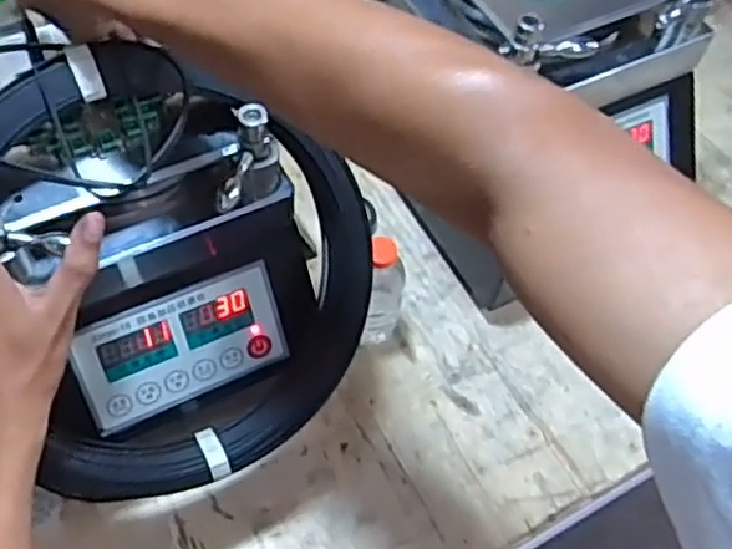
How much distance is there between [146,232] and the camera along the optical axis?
0.52m

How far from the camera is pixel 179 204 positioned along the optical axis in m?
0.53

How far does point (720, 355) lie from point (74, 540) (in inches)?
21.92

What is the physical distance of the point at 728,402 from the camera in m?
0.23

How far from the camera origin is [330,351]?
1.961 ft

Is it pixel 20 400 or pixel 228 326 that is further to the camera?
pixel 228 326

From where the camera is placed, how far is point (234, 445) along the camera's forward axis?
1.867 feet

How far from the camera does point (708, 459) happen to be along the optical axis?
23.7 centimetres

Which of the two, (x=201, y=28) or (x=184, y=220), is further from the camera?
(x=184, y=220)

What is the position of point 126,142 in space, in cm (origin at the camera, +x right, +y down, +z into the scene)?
(-16.0, -8.8, 51.3)

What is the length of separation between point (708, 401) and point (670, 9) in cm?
49.6

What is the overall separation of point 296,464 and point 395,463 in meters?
0.09

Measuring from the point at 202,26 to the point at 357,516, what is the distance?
1.465 ft

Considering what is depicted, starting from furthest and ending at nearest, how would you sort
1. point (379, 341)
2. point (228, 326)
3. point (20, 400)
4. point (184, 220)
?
point (379, 341), point (228, 326), point (184, 220), point (20, 400)

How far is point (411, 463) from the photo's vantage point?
2.285 ft

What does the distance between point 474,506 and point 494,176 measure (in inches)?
18.06

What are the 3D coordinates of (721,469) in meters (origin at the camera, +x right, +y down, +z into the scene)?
(0.104, 0.057, 0.235)

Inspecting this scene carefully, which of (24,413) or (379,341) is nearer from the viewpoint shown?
(24,413)

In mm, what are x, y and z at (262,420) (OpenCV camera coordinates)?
(-78, 109, 584)

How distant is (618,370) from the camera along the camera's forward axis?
26.0cm

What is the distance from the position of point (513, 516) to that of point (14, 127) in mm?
499

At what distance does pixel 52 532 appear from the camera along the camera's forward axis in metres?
0.63

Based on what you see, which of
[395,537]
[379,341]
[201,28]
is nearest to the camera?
[201,28]
